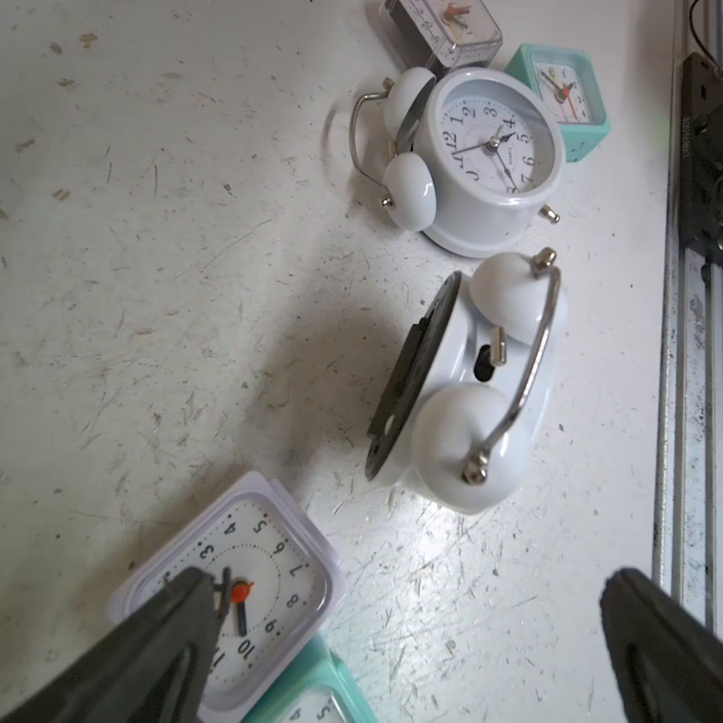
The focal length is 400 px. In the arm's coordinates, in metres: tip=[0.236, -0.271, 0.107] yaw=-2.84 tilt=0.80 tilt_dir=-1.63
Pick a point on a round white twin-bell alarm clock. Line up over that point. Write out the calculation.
Round white twin-bell alarm clock: pixel (456, 423)
Where the gripper would land: (340, 536)
Offset right in the image: about 0.015 m
Offset up in the image: about 0.037 m
Image right, in the arm's axes = (cos(yaw), sin(yaw)) = (cos(-2.84), sin(-2.84)) = (-0.955, -0.297)
Image up, in the arm's axes = (-sin(yaw), cos(yaw)) = (0.297, -0.955)
Move = offset right * image right + offset up * image up = 0.015 * (-0.955, -0.297) + 0.037 * (0.297, -0.955) = (-0.003, -0.040) m
Goal = tip + move = (0.236, -0.271) + (-0.003, -0.040) = (0.233, -0.311) m
Length of the move = sqrt((-0.003)^2 + (-0.040)^2) = 0.040 m
Lined up before the move (within 0.02 m)? 0.040 >= 0.02, so no
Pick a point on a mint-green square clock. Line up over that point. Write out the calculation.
Mint-green square clock: pixel (556, 71)
Where the gripper would land: (340, 536)
Offset right in the image: about 0.127 m
Offset up in the image: about 0.267 m
Image right, in the arm's axes = (cos(yaw), sin(yaw)) = (cos(-2.84), sin(-2.84)) = (-0.955, -0.297)
Image up, in the arm's axes = (-sin(yaw), cos(yaw)) = (0.297, -0.955)
Move = offset right * image right + offset up * image up = 0.127 * (-0.955, -0.297) + 0.267 * (0.297, -0.955) = (-0.042, -0.293) m
Goal = tip + move = (0.236, -0.271) + (-0.042, -0.293) = (0.194, -0.564) m
Length of the move = sqrt((-0.042)^2 + (-0.293)^2) = 0.296 m
Lined up before the move (within 0.02 m)? 0.296 >= 0.02, so no
